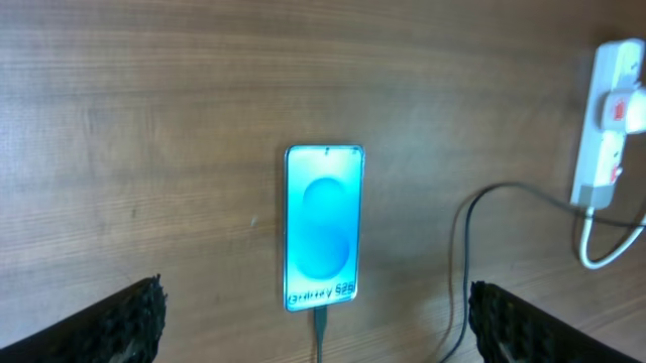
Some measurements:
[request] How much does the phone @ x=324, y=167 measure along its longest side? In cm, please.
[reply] 14 cm
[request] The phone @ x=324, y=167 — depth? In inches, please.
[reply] 11 in
